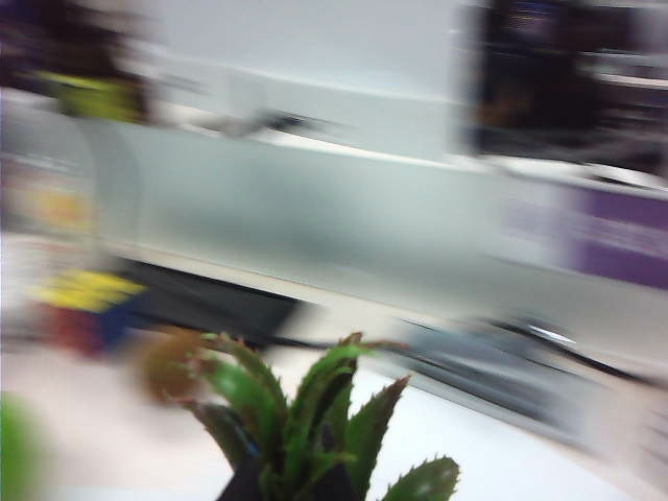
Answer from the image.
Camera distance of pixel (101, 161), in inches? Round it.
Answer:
Roughly 24in from the viewpoint.
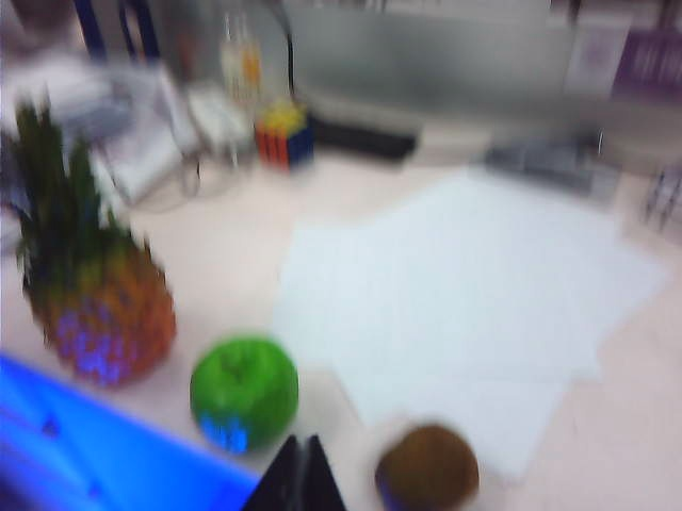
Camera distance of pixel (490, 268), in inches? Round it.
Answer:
Roughly 20in from the viewpoint.
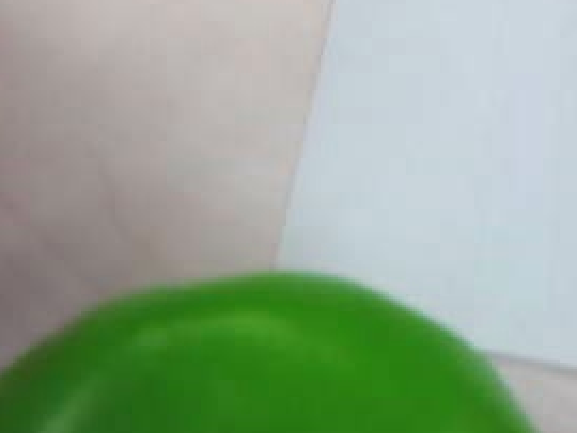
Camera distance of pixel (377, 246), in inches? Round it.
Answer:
Roughly 7in from the viewpoint.
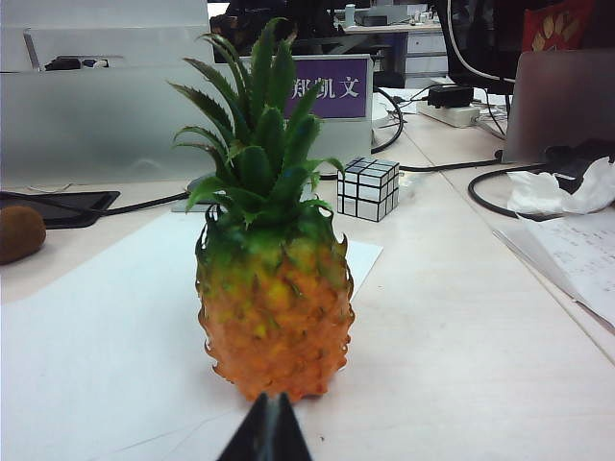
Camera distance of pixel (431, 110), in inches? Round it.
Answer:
Roughly 37in from the viewpoint.
